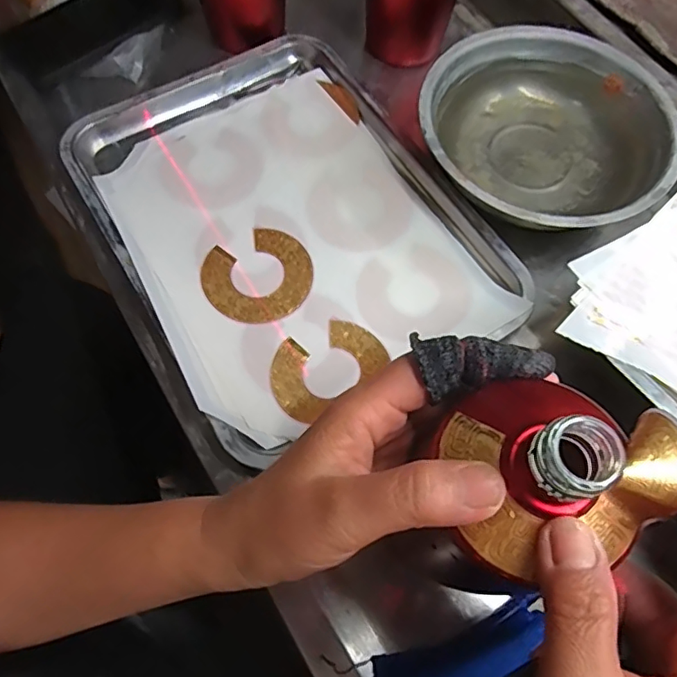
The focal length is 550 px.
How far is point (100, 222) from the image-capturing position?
0.42 metres

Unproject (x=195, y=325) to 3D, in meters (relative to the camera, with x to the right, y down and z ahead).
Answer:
(-0.103, -0.009, 0.395)

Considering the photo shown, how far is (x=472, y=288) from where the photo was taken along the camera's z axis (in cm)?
41.7

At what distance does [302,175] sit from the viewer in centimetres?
46.5

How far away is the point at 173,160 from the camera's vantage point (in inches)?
18.44

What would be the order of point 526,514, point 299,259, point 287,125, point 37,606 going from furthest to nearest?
point 287,125, point 299,259, point 37,606, point 526,514

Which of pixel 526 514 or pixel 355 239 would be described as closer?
pixel 526 514

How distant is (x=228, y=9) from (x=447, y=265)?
0.31 metres

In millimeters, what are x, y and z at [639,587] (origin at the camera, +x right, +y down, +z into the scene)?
(110, 92, 197)

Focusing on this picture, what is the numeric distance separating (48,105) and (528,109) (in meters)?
0.42

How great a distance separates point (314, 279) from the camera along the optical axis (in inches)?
16.72

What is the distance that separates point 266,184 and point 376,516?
34.5 cm

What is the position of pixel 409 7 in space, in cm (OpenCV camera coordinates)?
(6.2, -28.6, 48.7)

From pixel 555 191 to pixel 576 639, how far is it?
0.38 metres

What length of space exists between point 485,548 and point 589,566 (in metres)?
0.03

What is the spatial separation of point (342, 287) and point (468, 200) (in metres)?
0.13

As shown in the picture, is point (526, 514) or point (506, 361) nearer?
point (526, 514)

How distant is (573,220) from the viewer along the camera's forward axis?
398 mm

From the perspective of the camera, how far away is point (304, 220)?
0.45 meters

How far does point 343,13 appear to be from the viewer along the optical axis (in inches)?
23.26

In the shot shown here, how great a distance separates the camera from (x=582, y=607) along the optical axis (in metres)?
0.17

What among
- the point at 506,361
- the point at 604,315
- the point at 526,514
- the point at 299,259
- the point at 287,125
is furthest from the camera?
the point at 287,125
